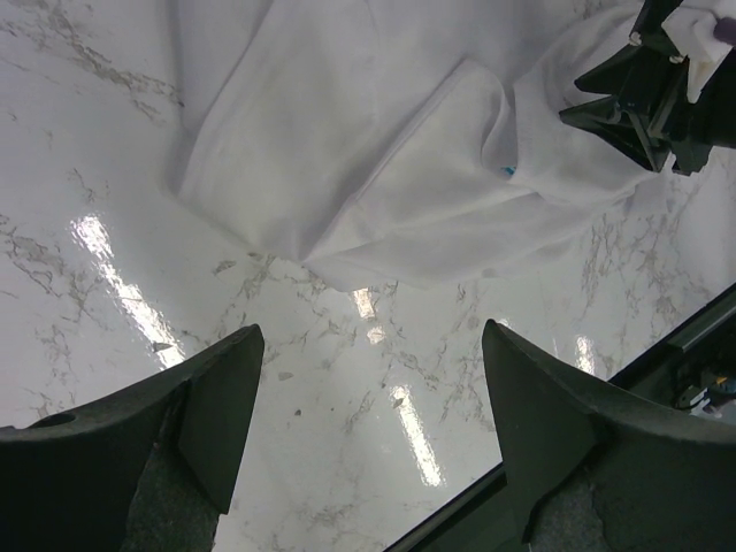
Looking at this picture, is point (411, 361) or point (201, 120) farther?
point (411, 361)

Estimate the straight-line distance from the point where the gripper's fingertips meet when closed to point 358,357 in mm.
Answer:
201

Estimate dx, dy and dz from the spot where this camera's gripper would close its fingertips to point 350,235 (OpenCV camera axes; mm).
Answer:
(-14, -45, 136)

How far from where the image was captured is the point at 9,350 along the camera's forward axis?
243 mm

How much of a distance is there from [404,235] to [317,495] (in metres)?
0.22

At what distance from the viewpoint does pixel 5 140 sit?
0.22 m

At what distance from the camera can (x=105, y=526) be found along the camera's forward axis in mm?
68

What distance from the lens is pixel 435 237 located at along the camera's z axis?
1.056ft

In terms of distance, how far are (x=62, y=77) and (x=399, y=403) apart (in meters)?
0.31

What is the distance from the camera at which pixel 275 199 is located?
0.29 metres

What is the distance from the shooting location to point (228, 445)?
116mm

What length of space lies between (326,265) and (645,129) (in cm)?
20.1

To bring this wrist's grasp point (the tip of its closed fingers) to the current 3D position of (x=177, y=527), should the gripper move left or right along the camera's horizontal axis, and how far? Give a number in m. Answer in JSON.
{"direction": "left", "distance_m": 0.037}

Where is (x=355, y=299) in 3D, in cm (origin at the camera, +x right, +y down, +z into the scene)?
(-1.4, 1.6, 33.2)

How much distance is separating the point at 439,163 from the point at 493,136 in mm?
50

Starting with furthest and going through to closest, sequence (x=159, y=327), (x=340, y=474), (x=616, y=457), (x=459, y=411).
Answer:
(x=459, y=411), (x=340, y=474), (x=159, y=327), (x=616, y=457)

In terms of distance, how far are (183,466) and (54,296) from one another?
211 millimetres

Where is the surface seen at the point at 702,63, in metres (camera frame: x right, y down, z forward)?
(0.146, -0.095, 0.199)

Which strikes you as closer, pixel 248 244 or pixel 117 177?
pixel 117 177

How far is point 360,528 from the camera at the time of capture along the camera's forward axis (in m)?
0.39

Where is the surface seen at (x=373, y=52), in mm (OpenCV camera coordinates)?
(-1, -145, 289)

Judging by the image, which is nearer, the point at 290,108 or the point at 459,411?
the point at 290,108

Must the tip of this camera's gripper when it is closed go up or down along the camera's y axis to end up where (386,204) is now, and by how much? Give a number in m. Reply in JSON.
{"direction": "up", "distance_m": 0.066}

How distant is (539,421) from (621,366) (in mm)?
481

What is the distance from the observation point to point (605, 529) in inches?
2.78

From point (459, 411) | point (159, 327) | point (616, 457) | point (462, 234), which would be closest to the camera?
point (616, 457)

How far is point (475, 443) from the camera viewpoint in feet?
1.41
